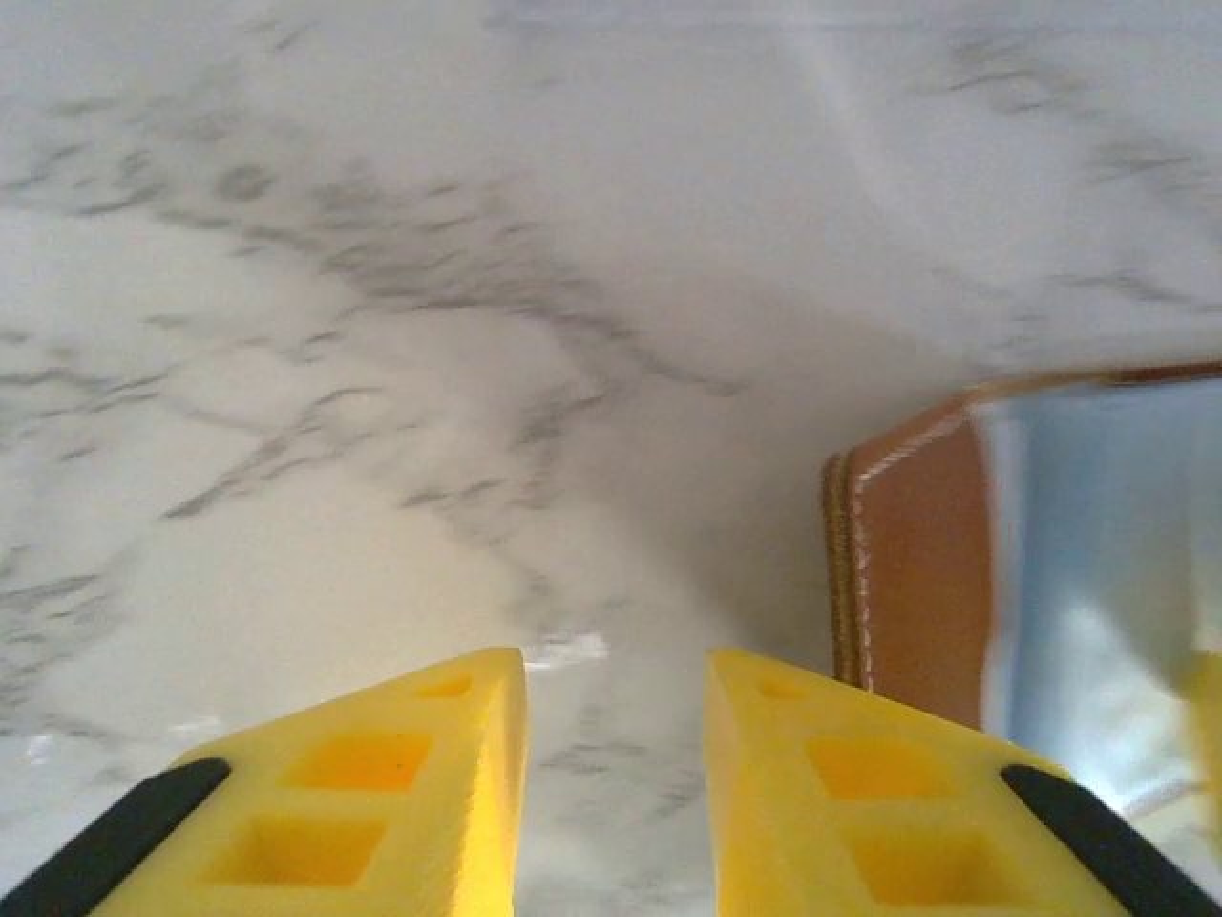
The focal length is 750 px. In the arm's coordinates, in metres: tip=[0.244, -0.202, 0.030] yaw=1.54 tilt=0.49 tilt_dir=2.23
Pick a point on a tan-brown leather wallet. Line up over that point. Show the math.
Tan-brown leather wallet: at (905, 495)
Spot straight below the gripper: (565, 624)
Offset right in the picture ≈ 0.061 m
Offset up in the picture ≈ 0.016 m
Picture right, in the arm's axes = (cos(yaw), sin(yaw)) = (cos(1.54), sin(1.54)) = (0.031, 1.000)
Picture up, in the arm's axes = (-sin(yaw), cos(yaw)) = (-1.000, 0.031)
Move = offset right × picture right + offset up × picture up = 0.061 × (0.031, 1.000) + 0.016 × (-1.000, 0.031) = (-0.014, 0.061) m
Goal = tip + move = (0.244, -0.202) + (-0.014, 0.061) = (0.230, -0.141) m
Distance to move = √((-0.014)² + 0.061²) = 0.063 m
Already lined up (within 0.02 m)? 0.063 ≥ 0.02, so no
